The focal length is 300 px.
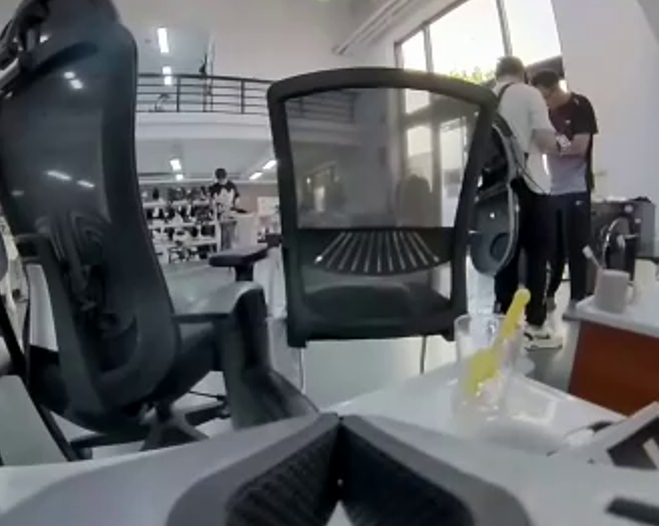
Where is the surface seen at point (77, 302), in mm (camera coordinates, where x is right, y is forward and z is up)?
(-449, 453, -69)

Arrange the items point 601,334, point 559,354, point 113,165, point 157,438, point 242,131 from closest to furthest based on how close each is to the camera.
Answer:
point 113,165
point 601,334
point 157,438
point 559,354
point 242,131

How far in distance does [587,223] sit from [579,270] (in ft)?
1.04

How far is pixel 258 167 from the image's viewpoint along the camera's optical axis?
6.71 m

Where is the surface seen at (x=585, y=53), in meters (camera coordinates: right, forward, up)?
(2.817, 2.316, 2.359)

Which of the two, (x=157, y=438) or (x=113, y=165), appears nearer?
(x=113, y=165)

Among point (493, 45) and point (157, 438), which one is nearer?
point (157, 438)

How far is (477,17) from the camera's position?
3655 mm

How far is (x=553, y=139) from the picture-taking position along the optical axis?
131.8 centimetres

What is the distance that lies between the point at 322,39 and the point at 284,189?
263.65 inches

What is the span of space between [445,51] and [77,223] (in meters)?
5.83

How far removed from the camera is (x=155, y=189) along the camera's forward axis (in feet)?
17.64

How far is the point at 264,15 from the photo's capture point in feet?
16.03

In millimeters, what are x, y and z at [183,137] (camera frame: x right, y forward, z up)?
(-2557, 4833, 2192)

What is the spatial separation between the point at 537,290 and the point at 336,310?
50.23 inches

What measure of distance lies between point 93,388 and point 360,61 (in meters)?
7.23

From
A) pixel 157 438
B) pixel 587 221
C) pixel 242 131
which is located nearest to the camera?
pixel 157 438

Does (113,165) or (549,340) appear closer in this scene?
(113,165)

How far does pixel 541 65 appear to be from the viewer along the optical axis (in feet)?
9.87

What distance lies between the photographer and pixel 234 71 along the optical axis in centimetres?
505.4

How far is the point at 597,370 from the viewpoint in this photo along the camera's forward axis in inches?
21.94

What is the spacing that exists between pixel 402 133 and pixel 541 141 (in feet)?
4.20

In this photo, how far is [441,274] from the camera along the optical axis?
0.73m
